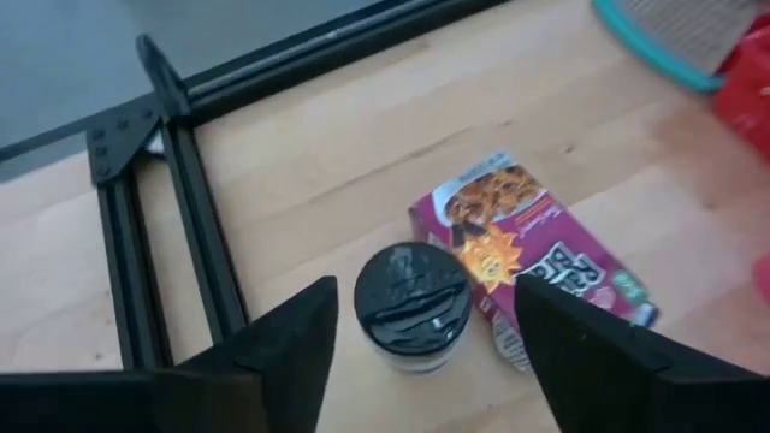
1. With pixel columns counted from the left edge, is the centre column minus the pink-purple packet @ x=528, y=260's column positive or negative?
Negative.
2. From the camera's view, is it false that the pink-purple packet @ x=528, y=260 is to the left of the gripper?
Yes.
